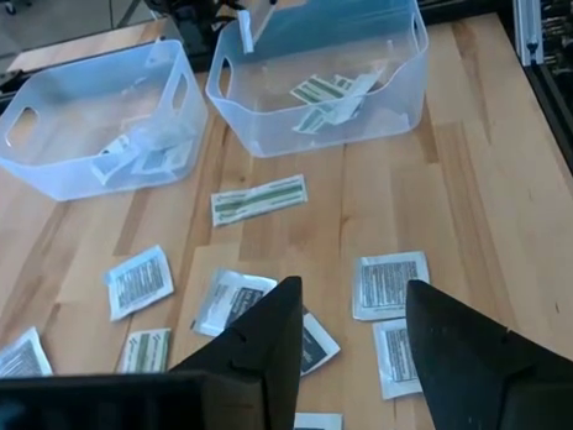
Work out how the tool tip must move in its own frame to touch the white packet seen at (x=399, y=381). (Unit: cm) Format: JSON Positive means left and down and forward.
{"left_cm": -3.8, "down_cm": 12.3, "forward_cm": 10.7}

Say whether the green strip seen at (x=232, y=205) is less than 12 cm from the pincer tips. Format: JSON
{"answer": false}

